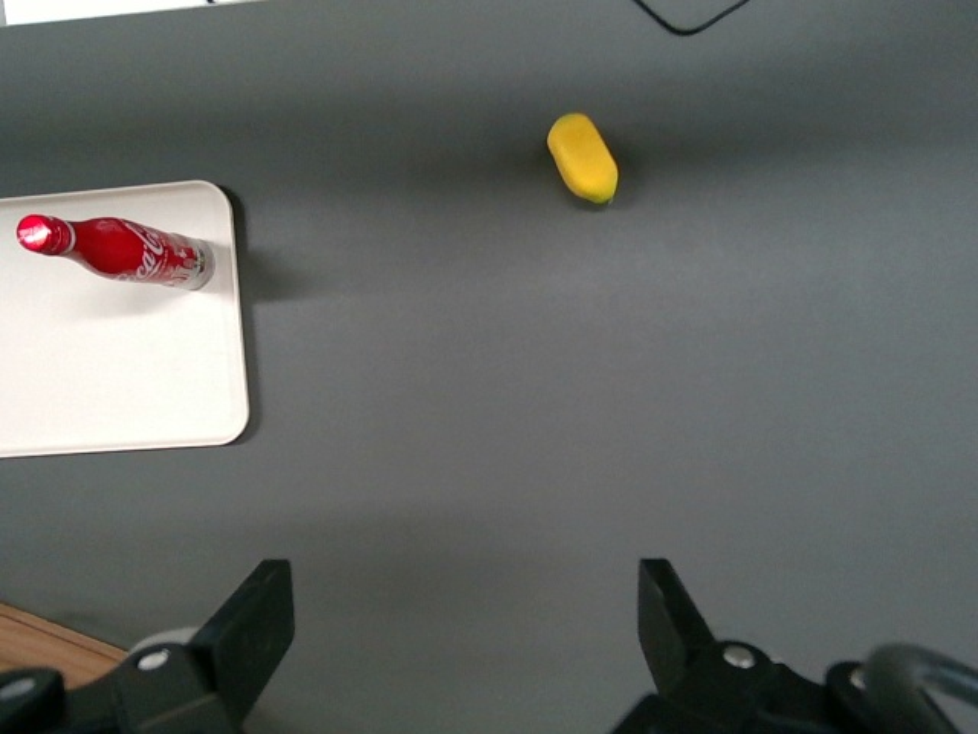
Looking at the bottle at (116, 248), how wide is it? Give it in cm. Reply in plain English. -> Roughly 5.0 cm.
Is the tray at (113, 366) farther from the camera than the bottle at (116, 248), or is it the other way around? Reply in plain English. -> I'd go with the tray.
